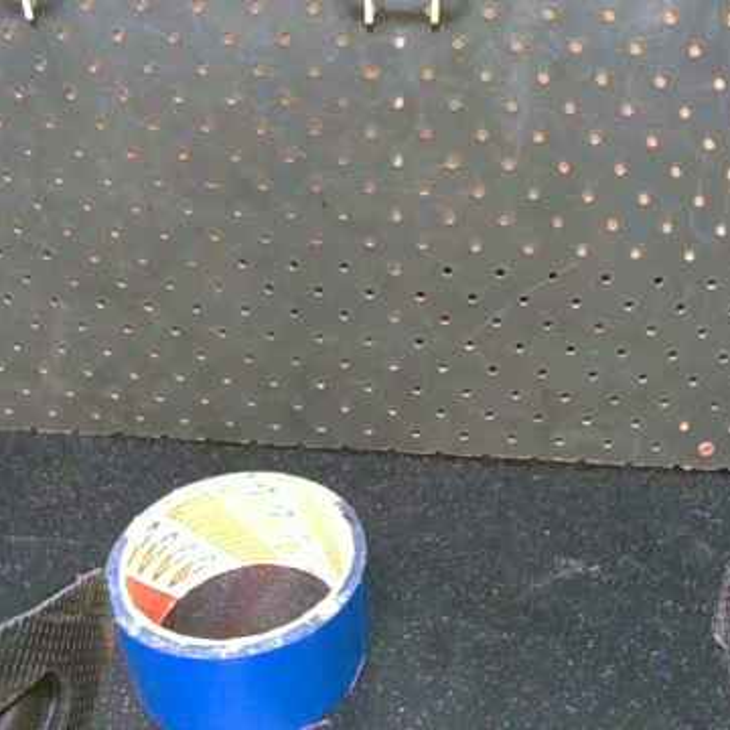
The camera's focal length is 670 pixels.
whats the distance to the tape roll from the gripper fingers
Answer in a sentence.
From the end effector fingertips to the tape roll it is 0.216 m.
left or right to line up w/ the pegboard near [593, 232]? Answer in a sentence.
To reach the pegboard, the hand has to go right.
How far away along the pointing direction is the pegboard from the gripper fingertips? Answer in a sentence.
Along the tool axis, the pegboard sits beyond the tool tip by 0.234 m.
